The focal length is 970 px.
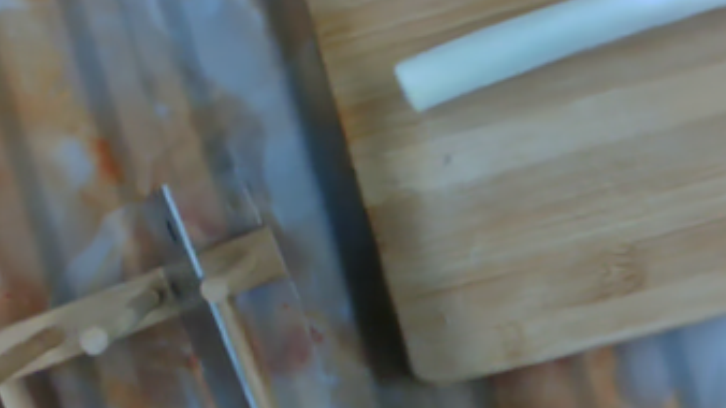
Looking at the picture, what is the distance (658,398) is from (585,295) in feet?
0.196

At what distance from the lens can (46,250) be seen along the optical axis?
411mm

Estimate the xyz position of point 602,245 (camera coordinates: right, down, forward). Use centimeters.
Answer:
(9.6, 1.7, 39.5)

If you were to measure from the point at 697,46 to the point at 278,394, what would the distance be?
0.223m

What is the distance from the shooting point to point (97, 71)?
1.335 ft

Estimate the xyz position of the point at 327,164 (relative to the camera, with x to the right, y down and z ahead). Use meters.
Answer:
(-0.015, -0.017, 0.410)

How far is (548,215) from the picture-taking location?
0.394m

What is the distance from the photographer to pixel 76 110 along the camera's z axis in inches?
16.06

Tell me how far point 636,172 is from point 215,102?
17.5cm

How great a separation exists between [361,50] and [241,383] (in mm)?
150

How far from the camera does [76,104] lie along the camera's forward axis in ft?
1.338

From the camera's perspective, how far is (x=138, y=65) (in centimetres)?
40.7

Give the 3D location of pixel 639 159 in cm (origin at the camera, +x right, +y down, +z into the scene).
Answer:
(11.0, -1.8, 39.3)

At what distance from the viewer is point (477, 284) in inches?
15.60

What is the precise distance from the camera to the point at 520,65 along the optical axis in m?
0.373

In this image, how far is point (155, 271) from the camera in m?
0.408

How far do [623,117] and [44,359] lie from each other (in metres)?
0.254

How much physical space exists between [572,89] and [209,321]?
7.02 inches
